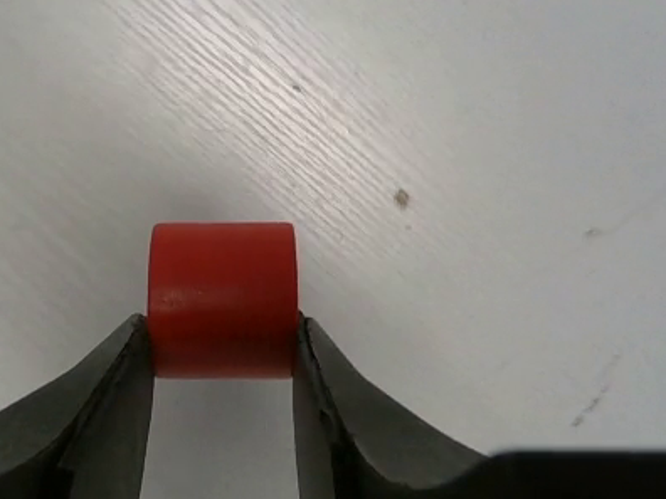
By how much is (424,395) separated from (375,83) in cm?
11.5

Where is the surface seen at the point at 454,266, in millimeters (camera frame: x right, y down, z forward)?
(43, 6, 244)

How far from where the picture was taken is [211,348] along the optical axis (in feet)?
0.45

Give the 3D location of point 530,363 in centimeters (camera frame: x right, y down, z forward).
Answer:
(7.3, 4.3, 25.4)

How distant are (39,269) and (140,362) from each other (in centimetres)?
12.1

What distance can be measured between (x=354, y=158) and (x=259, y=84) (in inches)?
1.63

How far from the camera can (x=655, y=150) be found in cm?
24.8

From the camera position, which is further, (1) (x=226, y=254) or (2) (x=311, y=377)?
(1) (x=226, y=254)

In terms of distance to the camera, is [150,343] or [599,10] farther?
[599,10]

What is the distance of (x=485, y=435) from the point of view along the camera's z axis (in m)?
0.26

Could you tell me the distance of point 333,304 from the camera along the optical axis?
9.44 inches

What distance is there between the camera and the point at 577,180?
0.807ft

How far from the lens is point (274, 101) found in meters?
0.23

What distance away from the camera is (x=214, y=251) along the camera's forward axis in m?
0.13

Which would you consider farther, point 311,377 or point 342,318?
point 342,318

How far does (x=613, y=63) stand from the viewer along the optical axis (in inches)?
9.51

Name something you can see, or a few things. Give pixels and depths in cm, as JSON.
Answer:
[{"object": "red block", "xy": [221, 284], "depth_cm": 13.3}]

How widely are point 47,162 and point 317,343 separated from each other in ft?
0.47
